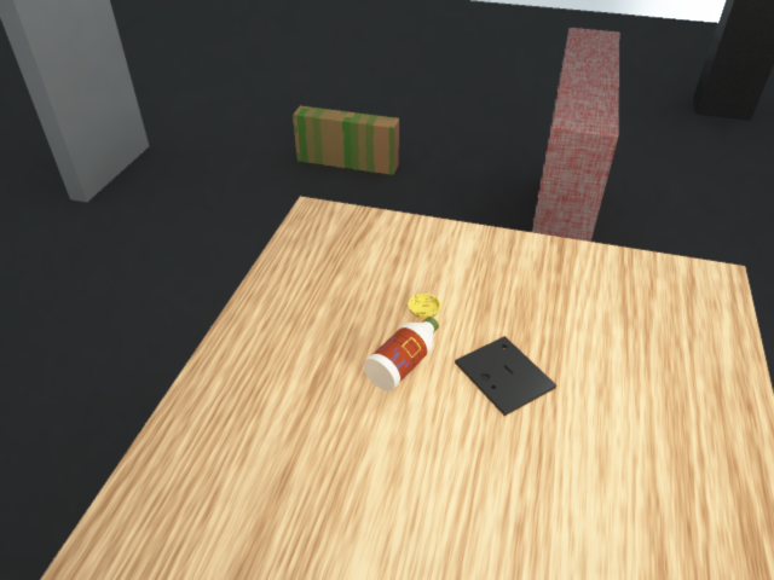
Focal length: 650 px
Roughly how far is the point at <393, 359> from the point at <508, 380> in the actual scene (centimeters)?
21.2
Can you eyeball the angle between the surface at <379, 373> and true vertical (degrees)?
0
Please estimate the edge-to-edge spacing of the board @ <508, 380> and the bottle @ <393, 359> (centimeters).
4.7
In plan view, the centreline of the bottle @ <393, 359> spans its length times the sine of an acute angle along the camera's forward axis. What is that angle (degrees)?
52
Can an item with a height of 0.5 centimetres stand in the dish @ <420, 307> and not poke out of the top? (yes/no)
yes
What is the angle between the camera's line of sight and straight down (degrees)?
49
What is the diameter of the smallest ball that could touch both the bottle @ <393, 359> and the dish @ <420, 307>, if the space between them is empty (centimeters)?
3.6
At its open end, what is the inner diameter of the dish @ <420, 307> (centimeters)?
5.9
